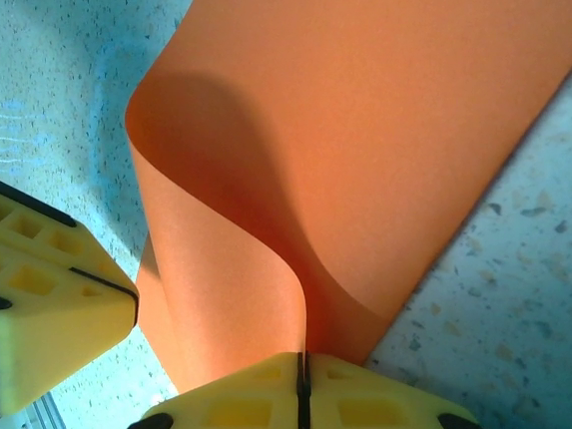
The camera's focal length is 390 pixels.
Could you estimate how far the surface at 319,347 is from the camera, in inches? Maybe 3.5 in.
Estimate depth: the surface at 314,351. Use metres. The surface at 314,351 sits about 0.090 m away.
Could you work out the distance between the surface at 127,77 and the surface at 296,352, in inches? Approximately 4.9 in.
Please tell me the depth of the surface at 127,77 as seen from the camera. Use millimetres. 153 mm from the camera.
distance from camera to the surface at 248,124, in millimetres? Maybe 98 mm.
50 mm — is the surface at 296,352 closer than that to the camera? no
